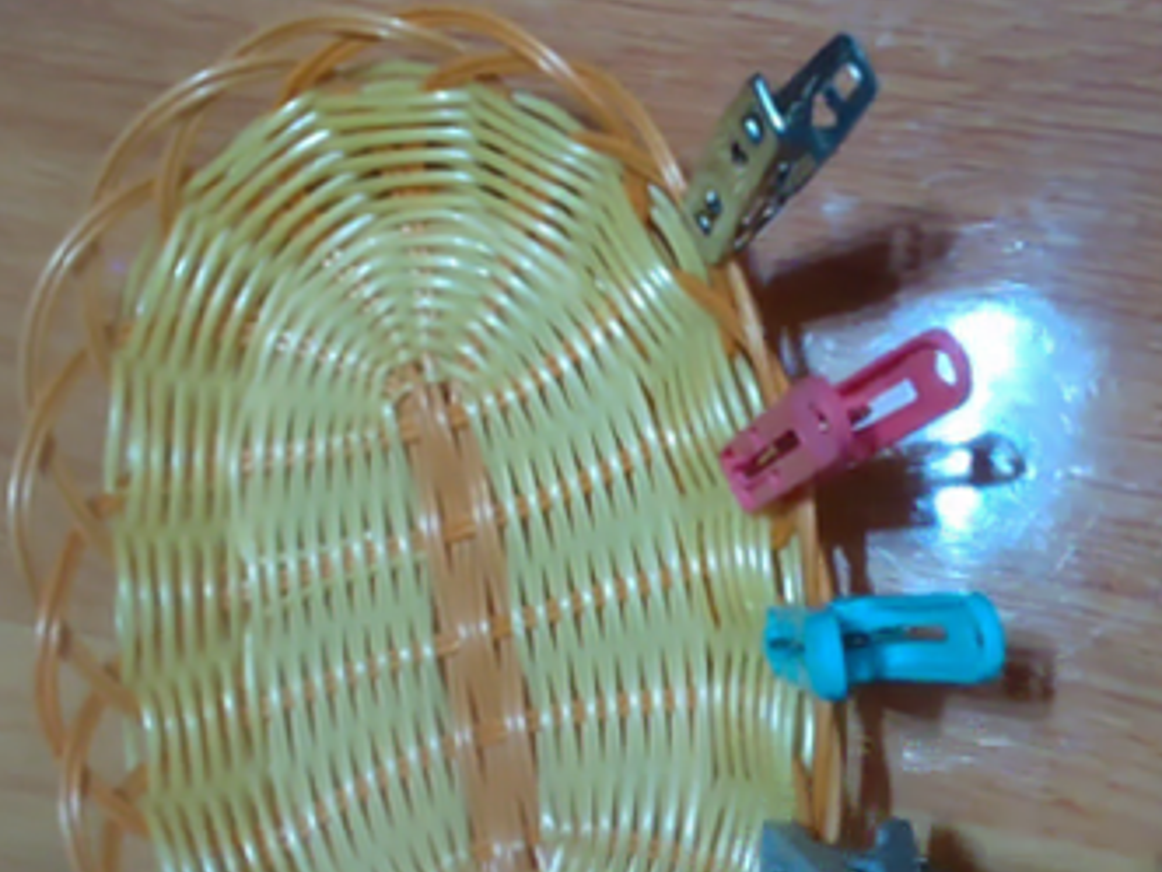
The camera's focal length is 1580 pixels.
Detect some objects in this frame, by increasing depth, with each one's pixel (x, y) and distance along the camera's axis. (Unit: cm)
metal clip: [768, 145], 21.8 cm
red plastic clip: [817, 428], 22.2 cm
blue plastic clip: [852, 642], 23.5 cm

